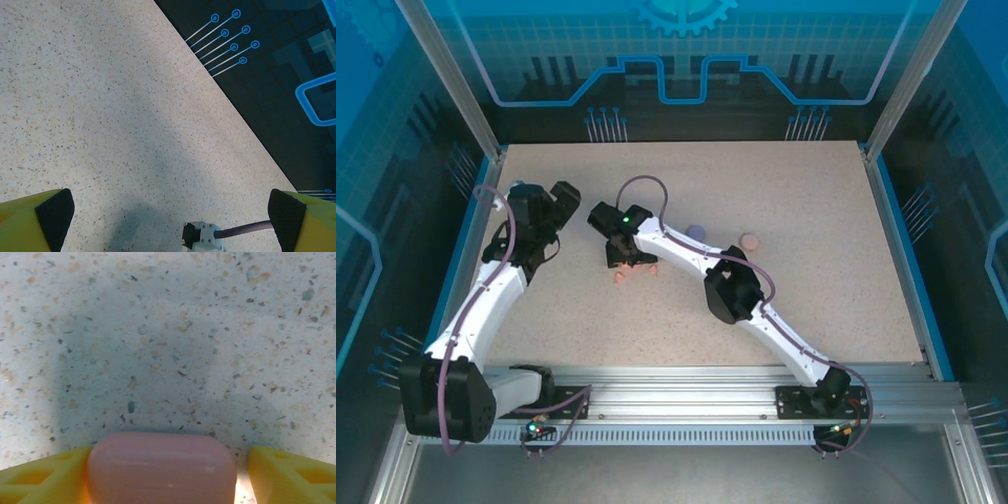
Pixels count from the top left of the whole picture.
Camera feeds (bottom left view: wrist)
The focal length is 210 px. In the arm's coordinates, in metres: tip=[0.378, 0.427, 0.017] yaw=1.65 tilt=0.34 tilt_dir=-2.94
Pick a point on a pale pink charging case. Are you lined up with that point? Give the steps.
Pale pink charging case: pixel (162, 472)
Where the gripper would land: (171, 456)
Gap right in the picture: about -0.003 m
Gap up in the picture: about 0.004 m
Picture right, in the arm's axes = (cos(yaw), sin(yaw)) = (cos(1.65), sin(1.65)) = (-0.079, 0.997)
Picture up, in the arm's axes = (-sin(yaw), cos(yaw)) = (-0.997, -0.079)
Move = gap right * picture right + gap up * picture up = -0.003 * (-0.079, 0.997) + 0.004 * (-0.997, -0.079) = (-0.004, -0.003) m
New position = tip + move = (0.378, 0.427) + (-0.004, -0.003) = (0.374, 0.424) m
Length of the move = sqrt((-0.004)^2 + (-0.003)^2) = 0.005 m
Lined up (within 0.02 m)? 0.005 < 0.02, so yes
